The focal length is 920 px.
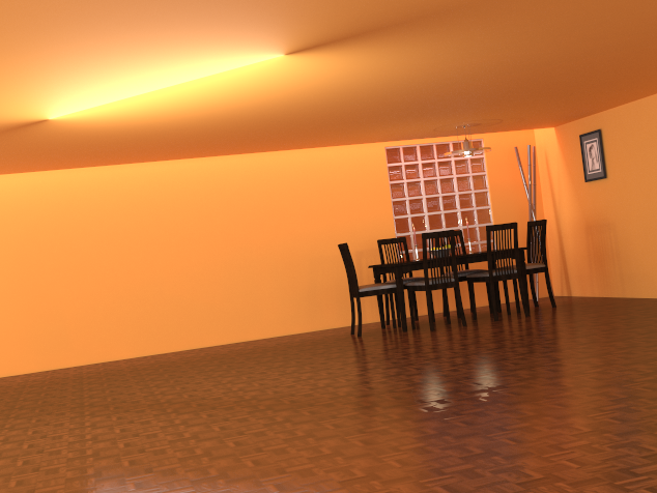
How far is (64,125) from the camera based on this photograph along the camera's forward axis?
5782 millimetres

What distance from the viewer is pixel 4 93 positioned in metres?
4.65

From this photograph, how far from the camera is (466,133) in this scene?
28.7 feet

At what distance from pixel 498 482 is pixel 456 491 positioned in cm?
14

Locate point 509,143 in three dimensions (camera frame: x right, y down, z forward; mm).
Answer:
(1881, -1073, 9490)

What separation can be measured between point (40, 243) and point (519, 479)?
643cm

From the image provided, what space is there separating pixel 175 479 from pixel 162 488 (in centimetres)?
12

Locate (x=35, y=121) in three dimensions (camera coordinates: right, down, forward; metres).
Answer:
(-1.73, -0.74, 5.52)

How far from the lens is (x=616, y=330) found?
233 inches

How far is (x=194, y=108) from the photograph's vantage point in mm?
5683

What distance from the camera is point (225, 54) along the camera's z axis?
14.2ft

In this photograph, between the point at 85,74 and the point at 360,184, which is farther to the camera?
the point at 360,184

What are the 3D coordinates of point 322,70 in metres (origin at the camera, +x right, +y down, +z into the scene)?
(-0.03, -0.95, 4.98)

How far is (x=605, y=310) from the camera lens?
737 centimetres

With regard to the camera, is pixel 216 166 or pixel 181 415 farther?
pixel 216 166

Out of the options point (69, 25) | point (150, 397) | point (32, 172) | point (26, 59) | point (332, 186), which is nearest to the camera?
point (69, 25)

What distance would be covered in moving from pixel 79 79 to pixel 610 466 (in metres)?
3.11

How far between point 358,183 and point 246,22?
5296 millimetres

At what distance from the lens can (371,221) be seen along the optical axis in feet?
29.8

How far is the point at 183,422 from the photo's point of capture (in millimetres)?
4492

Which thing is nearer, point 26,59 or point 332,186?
point 26,59

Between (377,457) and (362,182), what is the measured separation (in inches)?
237

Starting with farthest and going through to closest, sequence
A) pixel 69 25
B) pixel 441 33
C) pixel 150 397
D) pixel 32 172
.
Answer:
pixel 32 172 > pixel 150 397 > pixel 441 33 > pixel 69 25
